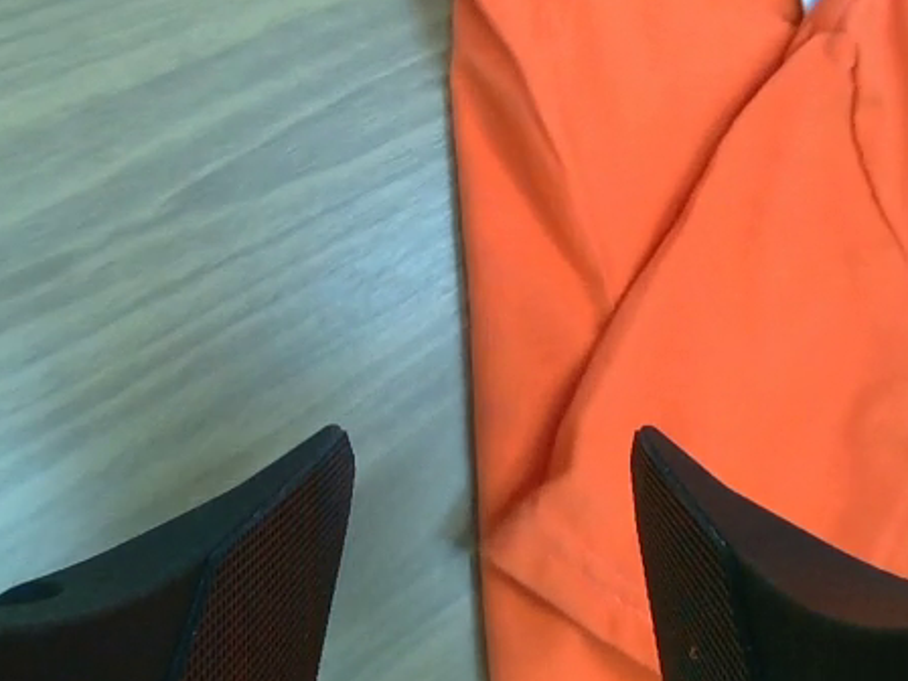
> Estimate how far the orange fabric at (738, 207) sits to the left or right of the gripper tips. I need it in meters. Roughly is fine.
0.07 m to the right
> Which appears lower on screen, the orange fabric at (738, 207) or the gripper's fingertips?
The gripper's fingertips
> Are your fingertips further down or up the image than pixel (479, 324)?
Down
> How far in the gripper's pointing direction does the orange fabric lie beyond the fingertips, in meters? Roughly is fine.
Around 0.10 m
